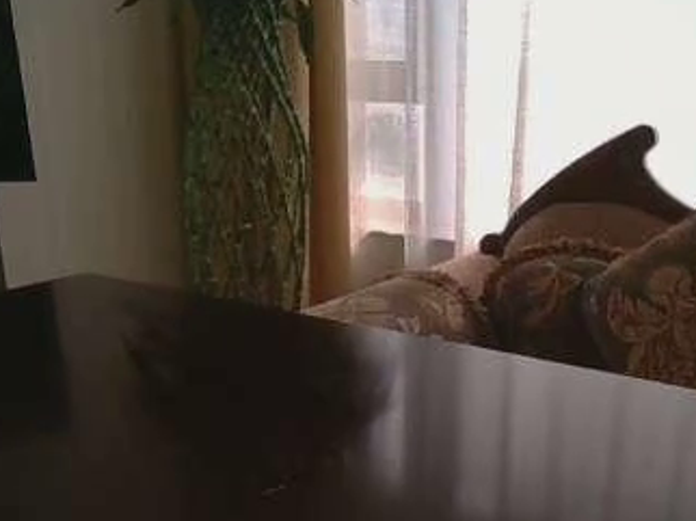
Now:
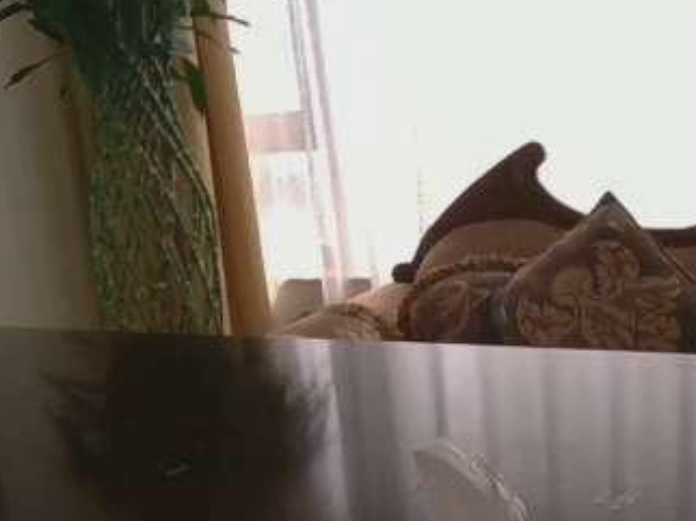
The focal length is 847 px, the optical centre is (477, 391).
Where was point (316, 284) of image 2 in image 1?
[399, 240]
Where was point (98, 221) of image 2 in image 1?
[193, 155]
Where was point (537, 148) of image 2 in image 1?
[647, 131]
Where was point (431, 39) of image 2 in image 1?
[548, 3]
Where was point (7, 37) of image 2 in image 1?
out of view
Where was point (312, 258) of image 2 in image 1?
[398, 213]
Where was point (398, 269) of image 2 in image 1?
[488, 239]
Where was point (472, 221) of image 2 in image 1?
[571, 200]
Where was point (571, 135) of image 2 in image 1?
[682, 126]
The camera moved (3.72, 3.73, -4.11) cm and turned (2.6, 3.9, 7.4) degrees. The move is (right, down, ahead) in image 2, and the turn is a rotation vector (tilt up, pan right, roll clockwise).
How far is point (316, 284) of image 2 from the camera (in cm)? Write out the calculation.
Same point in image 1: (399, 240)
Lens distortion: small
Without the rotation = (399, 240) rotated by (-2.6, -3.9, -7.4) degrees = (325, 293)
Disparity in x = 325 - 316 = 9 px, too small to triangulate
Depth by eye ≈ 279.2 cm
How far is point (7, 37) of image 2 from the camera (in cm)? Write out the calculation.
Same point in image 1: out of view, so can't triangulate
Depth by eye ≈ 249.3 cm
